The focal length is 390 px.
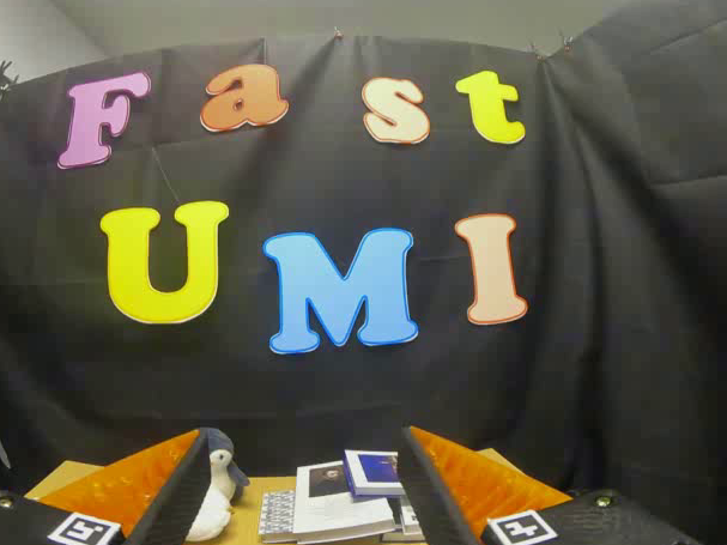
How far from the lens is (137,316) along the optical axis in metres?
0.850

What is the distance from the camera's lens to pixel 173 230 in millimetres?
892

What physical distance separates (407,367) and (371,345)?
108 mm

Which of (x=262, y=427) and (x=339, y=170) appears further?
(x=339, y=170)

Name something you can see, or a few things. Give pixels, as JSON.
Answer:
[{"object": "small plush penguin", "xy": [216, 496]}]

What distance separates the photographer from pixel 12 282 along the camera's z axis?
809 millimetres

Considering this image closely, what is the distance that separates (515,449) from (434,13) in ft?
7.390

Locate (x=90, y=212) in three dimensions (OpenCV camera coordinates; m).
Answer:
(-0.733, -0.196, 0.871)

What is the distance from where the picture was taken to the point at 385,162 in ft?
3.229

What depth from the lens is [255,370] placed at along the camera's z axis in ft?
2.865

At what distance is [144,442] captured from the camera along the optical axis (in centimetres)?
81.0

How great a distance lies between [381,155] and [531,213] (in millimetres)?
450

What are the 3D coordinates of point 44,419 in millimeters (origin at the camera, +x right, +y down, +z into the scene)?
(-895, 491, 773)

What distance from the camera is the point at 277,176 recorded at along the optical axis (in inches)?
37.08

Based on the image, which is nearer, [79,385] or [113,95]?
[79,385]

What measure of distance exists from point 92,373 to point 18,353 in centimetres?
29.0

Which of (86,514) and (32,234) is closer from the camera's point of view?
(86,514)

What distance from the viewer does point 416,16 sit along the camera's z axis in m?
1.642
